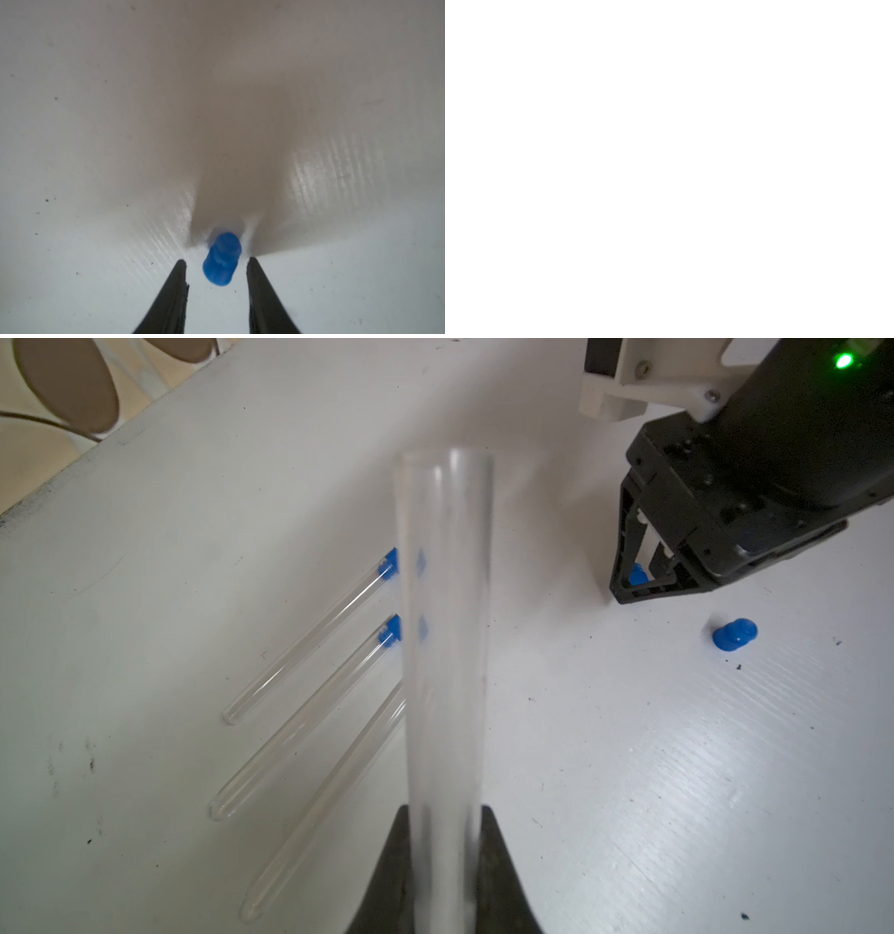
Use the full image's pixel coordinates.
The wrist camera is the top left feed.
camera depth of the blue stopper near (223,254): 9.4 centimeters.
the surface at (114,173) vs the surface at (431,95) nearer camera: The surface at (431,95).
camera-nearest of the surface at (235,11) and the surface at (119,239): The surface at (235,11).
d(the blue stopper near (223,254), the surface at (431,95)): 10.1 centimeters.
the surface at (355,109) depth from viewpoint: 7.4 centimeters.
lens-to-surface at (370,196) distance: 8.7 centimeters.
the surface at (73,97) camera distance: 7.9 centimeters.
Distance (the surface at (235,11), the surface at (355,109)): 5.6 centimeters.
